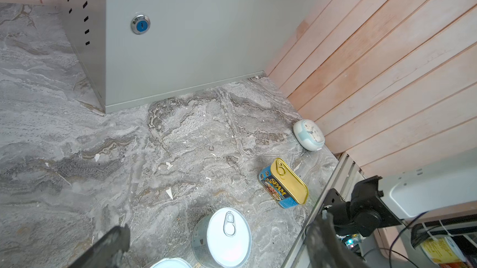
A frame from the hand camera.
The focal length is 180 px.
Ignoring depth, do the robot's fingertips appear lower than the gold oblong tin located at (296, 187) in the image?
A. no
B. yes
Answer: B
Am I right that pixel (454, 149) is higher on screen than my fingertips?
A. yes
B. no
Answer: A
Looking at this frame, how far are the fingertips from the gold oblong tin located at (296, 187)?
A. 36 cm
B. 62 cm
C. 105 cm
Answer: A
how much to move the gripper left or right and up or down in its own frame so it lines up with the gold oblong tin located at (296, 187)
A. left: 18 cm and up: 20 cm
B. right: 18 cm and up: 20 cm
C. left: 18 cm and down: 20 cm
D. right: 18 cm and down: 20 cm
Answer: D
